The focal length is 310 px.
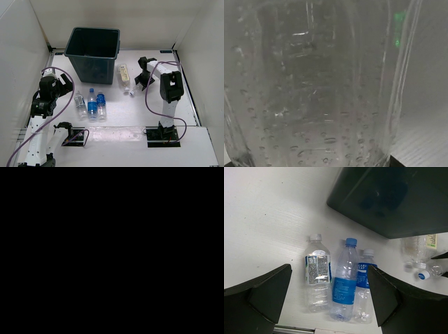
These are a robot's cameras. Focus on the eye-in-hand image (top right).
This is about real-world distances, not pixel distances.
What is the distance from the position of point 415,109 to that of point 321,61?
0.07 metres

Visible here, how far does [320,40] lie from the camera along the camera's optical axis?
103mm

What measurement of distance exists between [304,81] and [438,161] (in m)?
0.12

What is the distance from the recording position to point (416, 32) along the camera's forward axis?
0.13m

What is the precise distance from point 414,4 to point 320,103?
0.05 meters

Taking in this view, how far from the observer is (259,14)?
10.4 centimetres

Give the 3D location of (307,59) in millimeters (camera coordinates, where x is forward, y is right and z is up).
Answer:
(102, -9, 8)

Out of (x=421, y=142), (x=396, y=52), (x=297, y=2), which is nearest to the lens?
(x=297, y=2)

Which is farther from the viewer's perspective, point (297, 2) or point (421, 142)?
point (421, 142)

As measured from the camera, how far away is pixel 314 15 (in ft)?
0.34

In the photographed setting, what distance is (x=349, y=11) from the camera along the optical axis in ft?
0.36

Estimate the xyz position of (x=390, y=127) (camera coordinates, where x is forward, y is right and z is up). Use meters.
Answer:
(0.165, 0.030, -0.024)

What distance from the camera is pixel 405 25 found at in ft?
0.41

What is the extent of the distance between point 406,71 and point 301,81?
5.9cm

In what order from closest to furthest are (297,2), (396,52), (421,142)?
(297,2)
(396,52)
(421,142)

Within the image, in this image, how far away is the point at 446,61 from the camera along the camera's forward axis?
139 mm

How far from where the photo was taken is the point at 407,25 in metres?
0.13

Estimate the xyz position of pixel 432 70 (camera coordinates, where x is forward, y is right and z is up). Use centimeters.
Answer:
(14.3, 4.4, 0.6)

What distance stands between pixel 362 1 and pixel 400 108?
65mm

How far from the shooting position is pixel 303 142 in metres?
0.11

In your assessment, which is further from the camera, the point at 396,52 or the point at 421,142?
the point at 421,142
